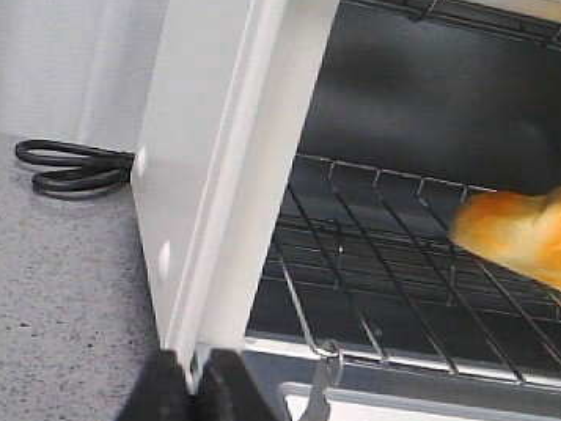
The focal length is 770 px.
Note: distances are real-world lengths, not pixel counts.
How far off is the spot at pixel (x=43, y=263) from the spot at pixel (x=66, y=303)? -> 4.3 cm
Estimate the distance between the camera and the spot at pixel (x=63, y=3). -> 56.5 cm
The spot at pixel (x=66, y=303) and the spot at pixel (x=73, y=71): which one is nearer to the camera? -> The spot at pixel (x=66, y=303)
